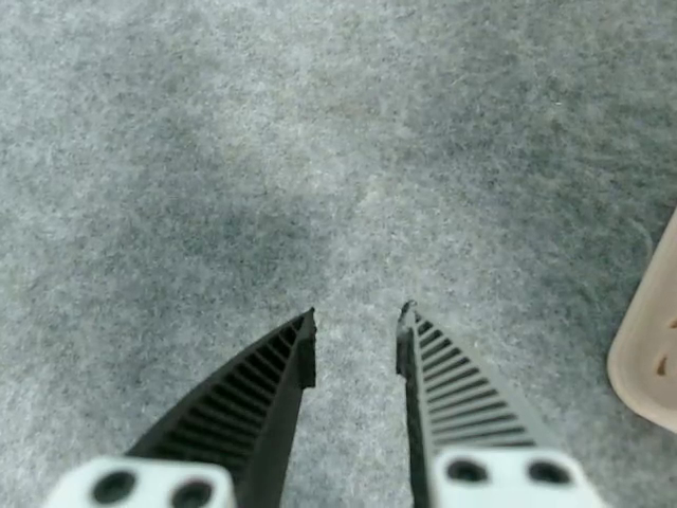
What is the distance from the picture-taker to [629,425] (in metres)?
0.169

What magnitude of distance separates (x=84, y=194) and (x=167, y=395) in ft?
0.335

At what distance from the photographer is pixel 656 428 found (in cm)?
16.7

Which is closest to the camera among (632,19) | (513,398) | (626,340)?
(513,398)

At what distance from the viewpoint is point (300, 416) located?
0.616 ft

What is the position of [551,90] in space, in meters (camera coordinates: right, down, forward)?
(0.088, -0.067, 0.199)

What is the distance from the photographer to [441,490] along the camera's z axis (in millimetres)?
70

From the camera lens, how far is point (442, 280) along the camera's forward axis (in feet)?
0.624

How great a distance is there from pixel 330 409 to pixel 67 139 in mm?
179

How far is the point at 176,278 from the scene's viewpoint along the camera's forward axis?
0.685 feet

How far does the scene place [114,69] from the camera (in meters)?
0.236

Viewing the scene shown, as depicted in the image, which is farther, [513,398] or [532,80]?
[532,80]

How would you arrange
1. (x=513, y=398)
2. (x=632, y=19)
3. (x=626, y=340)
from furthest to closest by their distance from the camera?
(x=632, y=19), (x=626, y=340), (x=513, y=398)

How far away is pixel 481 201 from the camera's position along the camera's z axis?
194mm

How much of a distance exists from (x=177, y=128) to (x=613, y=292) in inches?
7.77

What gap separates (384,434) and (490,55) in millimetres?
163

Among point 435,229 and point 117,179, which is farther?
point 117,179

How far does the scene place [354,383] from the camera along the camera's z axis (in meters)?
0.187

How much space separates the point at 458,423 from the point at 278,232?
13.4cm

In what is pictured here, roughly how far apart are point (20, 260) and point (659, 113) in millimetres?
283

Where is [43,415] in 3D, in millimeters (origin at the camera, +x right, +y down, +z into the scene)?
(-126, 69, 205)

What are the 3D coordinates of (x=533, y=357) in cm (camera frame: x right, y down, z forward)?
(7.3, 3.9, 17.9)

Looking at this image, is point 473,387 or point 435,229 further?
point 435,229
